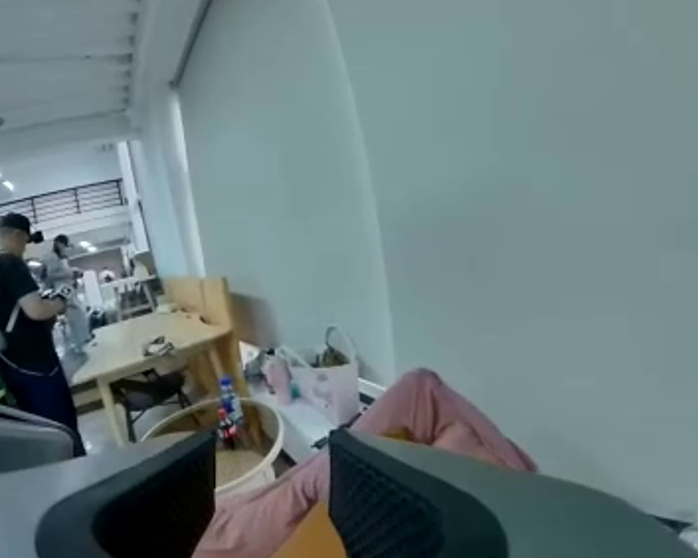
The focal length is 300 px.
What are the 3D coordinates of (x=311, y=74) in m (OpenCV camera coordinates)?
(-0.097, -0.686, 0.890)

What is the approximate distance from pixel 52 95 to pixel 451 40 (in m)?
3.054

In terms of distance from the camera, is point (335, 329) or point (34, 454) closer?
point (34, 454)

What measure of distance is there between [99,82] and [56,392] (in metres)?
2.555

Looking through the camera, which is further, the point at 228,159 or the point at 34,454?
the point at 228,159

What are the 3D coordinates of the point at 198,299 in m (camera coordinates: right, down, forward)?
(-0.978, 0.138, 1.787)

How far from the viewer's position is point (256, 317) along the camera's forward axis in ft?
5.541

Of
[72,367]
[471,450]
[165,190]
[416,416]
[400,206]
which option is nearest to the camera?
[471,450]

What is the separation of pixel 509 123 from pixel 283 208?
90.3 cm

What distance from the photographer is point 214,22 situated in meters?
1.198

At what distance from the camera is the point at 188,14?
1253 mm

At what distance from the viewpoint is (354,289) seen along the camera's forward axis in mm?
1057

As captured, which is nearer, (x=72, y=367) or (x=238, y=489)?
(x=238, y=489)

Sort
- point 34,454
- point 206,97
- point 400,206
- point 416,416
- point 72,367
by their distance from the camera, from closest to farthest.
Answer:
point 34,454 < point 416,416 < point 400,206 < point 72,367 < point 206,97

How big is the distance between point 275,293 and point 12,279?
1.264m

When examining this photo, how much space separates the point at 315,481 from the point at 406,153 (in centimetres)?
73.3

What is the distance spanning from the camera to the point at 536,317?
574 millimetres

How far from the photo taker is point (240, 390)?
1.480m

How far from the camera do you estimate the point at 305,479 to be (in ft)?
1.662

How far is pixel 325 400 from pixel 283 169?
3.042 ft

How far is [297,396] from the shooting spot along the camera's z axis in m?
1.308

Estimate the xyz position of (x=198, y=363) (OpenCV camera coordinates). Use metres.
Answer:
(-1.214, 0.705, 2.191)

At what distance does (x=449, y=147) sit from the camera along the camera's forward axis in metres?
0.624
